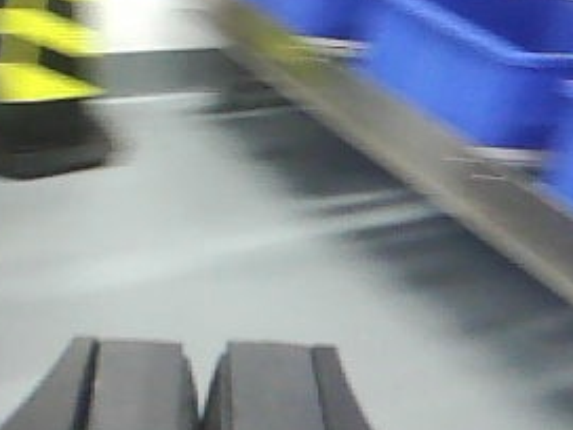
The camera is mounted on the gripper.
measured depth of pixel <60, 3>	1.81 m
measured depth of pixel <232, 361>	0.11 m
measured depth of pixel <382, 62>	1.84 m
measured depth of pixel <453, 180>	1.62 m
measured depth of pixel <470, 348>	1.61 m
measured depth of pixel <28, 359>	1.40 m
sensor-to-pixel <205, 133> distance	2.12 m
